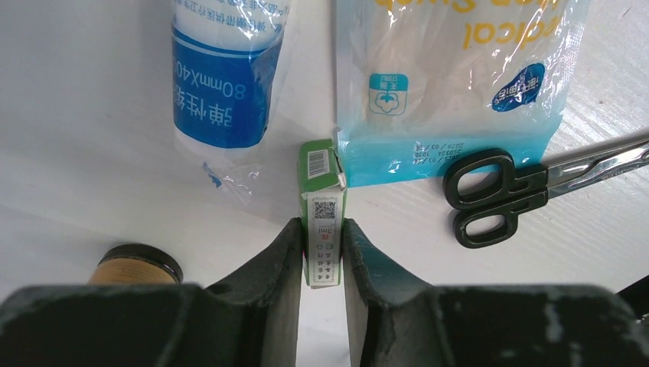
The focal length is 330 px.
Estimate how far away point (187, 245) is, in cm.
18.2
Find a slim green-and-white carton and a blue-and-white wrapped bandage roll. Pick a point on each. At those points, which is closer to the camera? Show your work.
Slim green-and-white carton: pixel (323, 191), depth: about 11.9 cm
Blue-and-white wrapped bandage roll: pixel (222, 76), depth: about 9.5 cm
Compare the depths: 9.5 < 11.9
Answer: blue-and-white wrapped bandage roll
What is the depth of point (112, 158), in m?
0.147
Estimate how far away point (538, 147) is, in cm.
14.5
